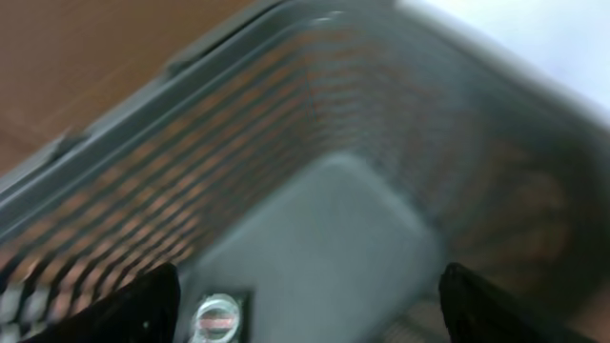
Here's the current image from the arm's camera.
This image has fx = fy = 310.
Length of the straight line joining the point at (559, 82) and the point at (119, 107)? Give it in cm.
56.2 centimetres
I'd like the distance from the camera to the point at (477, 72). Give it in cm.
Roughly 20.6 centimetres.
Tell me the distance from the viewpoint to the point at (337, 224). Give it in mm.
Around 432 millimetres.
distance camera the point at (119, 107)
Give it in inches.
Roughly 9.9 inches.
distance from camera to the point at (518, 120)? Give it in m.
Its depth is about 0.195 metres.
